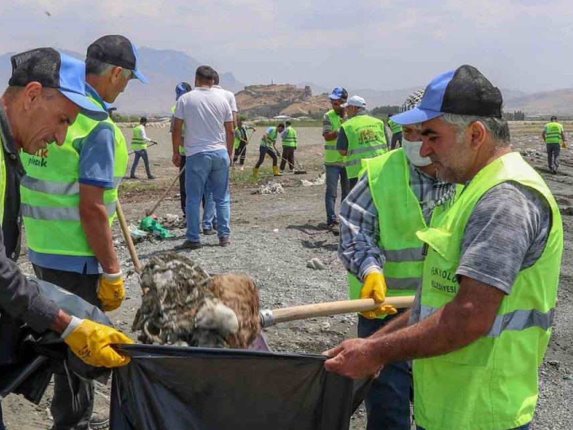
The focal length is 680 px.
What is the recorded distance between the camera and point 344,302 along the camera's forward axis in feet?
9.39

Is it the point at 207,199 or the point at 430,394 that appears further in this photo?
the point at 207,199

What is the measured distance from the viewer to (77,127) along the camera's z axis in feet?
10.8

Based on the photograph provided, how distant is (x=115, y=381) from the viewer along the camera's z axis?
2362 mm

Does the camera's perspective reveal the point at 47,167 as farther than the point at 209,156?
No

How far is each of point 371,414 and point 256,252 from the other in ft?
16.6

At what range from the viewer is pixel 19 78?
7.57 ft

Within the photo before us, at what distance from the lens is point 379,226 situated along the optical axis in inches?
130

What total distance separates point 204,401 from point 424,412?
74cm

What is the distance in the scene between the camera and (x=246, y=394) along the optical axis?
2.31 metres

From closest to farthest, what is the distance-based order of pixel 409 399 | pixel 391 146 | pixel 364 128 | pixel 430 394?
pixel 430 394 < pixel 409 399 < pixel 364 128 < pixel 391 146

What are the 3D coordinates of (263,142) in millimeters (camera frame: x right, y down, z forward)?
(-685, -2181, 20227)

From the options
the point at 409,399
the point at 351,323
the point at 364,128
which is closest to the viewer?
the point at 409,399

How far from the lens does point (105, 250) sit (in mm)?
3409

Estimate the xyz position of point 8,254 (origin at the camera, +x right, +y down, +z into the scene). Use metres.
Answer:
(-1.01, 0.15, 2.45)

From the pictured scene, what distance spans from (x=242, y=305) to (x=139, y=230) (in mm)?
6673

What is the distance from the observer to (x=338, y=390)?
2.36 meters

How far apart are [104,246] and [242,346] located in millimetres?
1169

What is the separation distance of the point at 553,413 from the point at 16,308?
3964mm

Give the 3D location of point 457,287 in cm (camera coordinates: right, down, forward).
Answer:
(54, 23, 212)

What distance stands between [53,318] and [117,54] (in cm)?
182

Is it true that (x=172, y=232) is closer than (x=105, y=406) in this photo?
No

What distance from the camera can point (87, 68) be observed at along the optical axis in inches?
143
